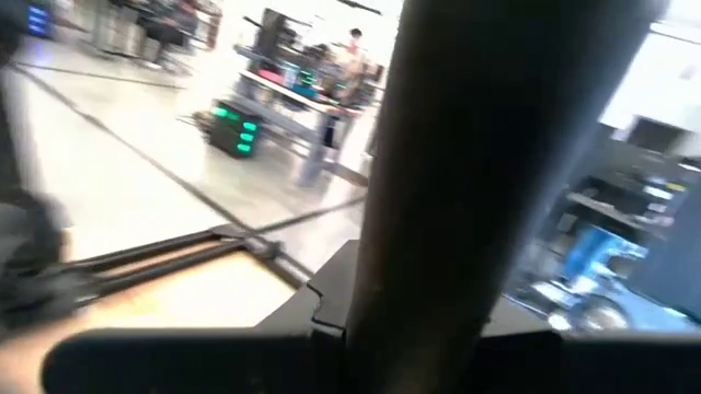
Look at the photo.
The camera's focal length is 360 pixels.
Q: How much more remote from the camera is the spot at pixel (231, 216) than the black-handled utensil near (482, 163)?
A) 5.22m B) 2.53m
A: B) 2.53m
Q: Determine the distance from the black-handled utensil near (482, 163) to the spot at pixel (198, 94).
A) 2.58m B) 3.70m C) 7.63m D) 5.31m
A: D) 5.31m
Q: Which is closer to the camera if you compare the spot at pixel (333, 219) and the spot at pixel (688, 256)?
A) the spot at pixel (688, 256) B) the spot at pixel (333, 219)
A: B) the spot at pixel (333, 219)
Q: I need to know: is the spot at pixel (198, 94) nearer the camera than the spot at pixel (696, 203) is?
A) Yes B) No
A: B) No
Q: At what distance from the camera does the spot at pixel (279, 107) appear?
A) 7.47m B) 3.68m C) 15.15m D) 1.81m
A: B) 3.68m
Q: At what distance from the camera does the spot at pixel (593, 188) appear?
A) 1.21m B) 1.86m C) 2.86m D) 0.79m
A: C) 2.86m
Q: Now find how far the spot at pixel (688, 256) is from the spot at pixel (279, 107).
A) 3.02m B) 4.62m
A: B) 4.62m
